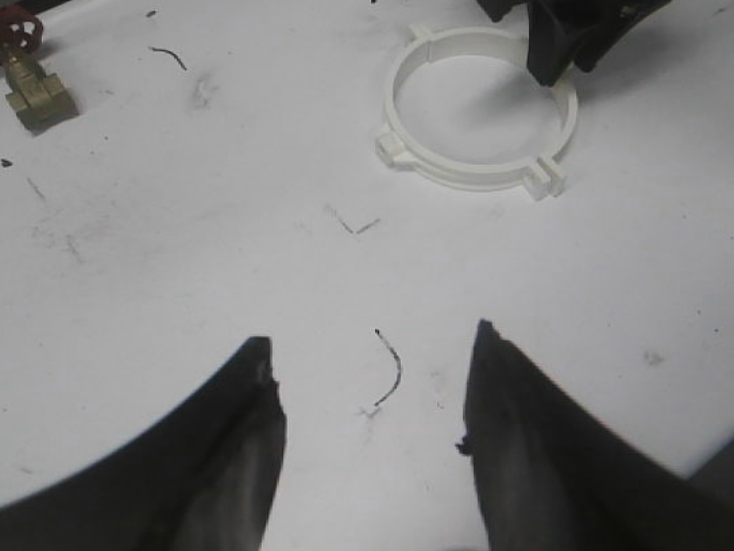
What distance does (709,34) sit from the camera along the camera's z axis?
0.457 metres

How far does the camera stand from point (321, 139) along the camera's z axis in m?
0.423

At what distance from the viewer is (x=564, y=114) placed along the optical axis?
1.386 ft

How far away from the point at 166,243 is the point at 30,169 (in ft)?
0.345

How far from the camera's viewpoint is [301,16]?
46.9 cm

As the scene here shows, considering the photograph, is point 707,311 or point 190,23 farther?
point 190,23

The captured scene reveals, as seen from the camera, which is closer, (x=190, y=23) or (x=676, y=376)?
(x=676, y=376)

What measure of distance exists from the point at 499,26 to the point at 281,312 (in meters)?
0.260

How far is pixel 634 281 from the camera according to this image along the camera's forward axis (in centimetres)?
37.7

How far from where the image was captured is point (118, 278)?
1.255 ft

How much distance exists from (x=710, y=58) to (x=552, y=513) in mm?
460

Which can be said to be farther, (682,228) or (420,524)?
(682,228)

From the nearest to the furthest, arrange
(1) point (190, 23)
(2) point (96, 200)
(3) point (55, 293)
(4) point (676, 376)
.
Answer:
(4) point (676, 376)
(3) point (55, 293)
(2) point (96, 200)
(1) point (190, 23)

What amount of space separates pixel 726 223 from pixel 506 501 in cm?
35.7

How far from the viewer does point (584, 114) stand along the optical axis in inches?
16.90

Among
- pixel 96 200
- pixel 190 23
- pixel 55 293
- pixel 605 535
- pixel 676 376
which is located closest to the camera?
pixel 605 535

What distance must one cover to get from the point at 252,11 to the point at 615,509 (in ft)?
1.537

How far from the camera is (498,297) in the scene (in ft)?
1.229

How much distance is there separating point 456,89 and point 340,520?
0.276 m

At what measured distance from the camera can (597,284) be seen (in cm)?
37.7

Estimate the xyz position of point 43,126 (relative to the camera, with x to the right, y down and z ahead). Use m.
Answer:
(-0.208, -0.096, 0.429)

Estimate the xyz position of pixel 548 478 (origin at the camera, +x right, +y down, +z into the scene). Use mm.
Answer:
(23, 25, 84)

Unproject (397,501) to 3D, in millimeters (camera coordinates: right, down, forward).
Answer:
(15, 109, 330)
